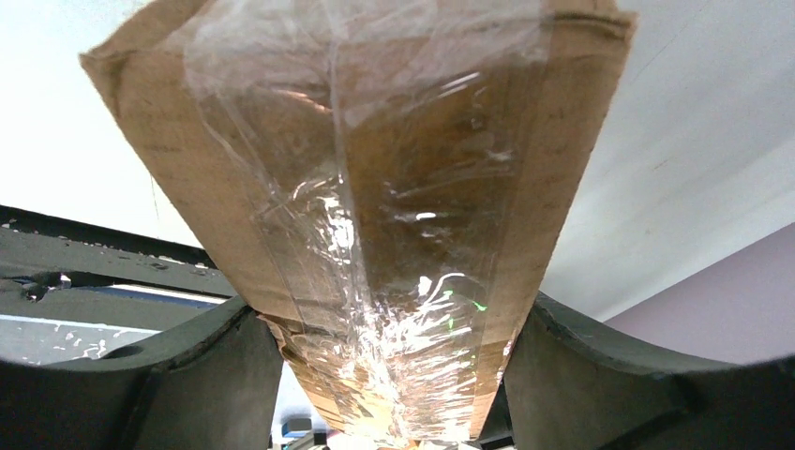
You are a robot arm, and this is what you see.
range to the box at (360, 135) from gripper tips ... 9.1 centimeters
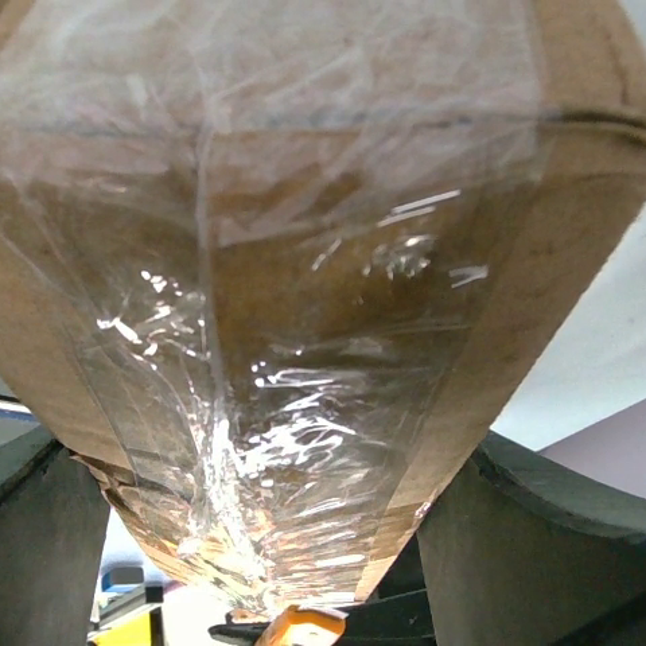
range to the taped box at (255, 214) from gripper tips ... 9.8 centimeters
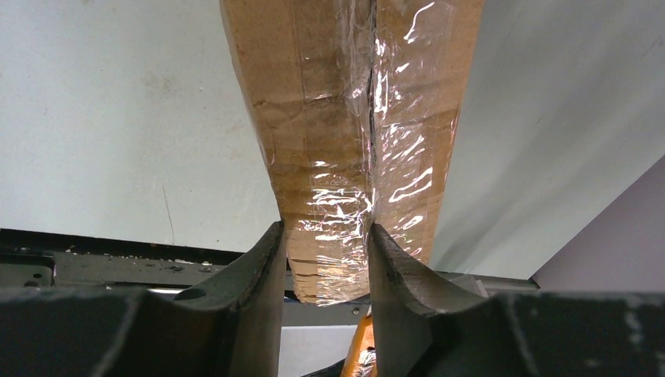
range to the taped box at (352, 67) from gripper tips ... 7.0 centimeters
